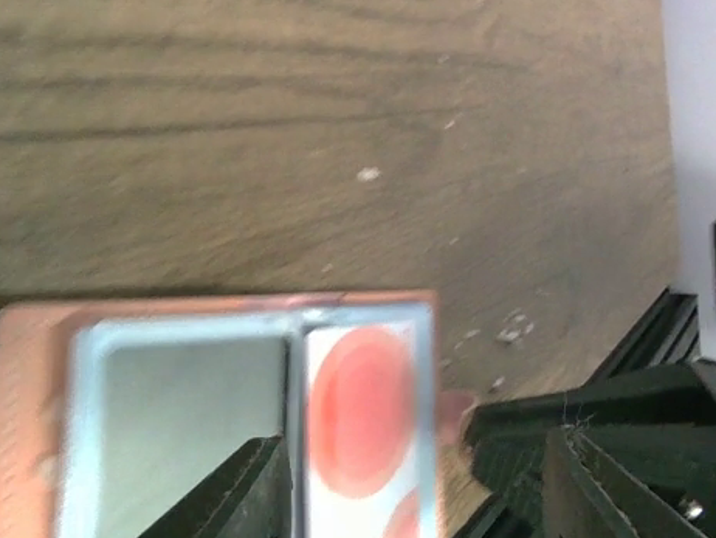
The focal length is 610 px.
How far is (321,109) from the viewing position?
0.197m

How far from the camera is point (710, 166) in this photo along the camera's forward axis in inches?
23.41

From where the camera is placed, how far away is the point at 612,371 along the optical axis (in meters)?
0.428

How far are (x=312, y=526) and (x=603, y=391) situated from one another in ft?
0.351

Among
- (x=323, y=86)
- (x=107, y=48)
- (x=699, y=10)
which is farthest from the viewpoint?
(x=699, y=10)

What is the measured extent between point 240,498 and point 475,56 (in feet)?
0.802

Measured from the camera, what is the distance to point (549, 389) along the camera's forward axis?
33.5cm

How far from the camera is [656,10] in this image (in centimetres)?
52.9

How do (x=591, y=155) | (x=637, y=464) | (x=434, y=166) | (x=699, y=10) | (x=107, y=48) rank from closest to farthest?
1. (x=107, y=48)
2. (x=637, y=464)
3. (x=434, y=166)
4. (x=591, y=155)
5. (x=699, y=10)

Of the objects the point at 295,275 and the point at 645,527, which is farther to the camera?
the point at 295,275

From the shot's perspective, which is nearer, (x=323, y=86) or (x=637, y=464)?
(x=637, y=464)

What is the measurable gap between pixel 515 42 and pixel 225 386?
240 mm

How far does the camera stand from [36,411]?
0.127m

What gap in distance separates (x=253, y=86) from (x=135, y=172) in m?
0.046

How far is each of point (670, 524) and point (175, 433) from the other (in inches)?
4.45

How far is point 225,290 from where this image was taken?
169 mm

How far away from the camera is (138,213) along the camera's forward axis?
0.491ft

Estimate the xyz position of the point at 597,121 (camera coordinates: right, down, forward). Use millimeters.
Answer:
(165, -101, 401)

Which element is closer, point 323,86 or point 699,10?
point 323,86

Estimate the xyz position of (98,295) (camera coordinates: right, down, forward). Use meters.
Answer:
(-0.058, 0.006, 0.143)

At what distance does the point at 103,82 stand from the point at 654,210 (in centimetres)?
49.4

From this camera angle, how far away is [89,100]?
0.141 metres

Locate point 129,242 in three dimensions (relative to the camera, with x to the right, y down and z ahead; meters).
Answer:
(-0.054, -0.006, 0.148)
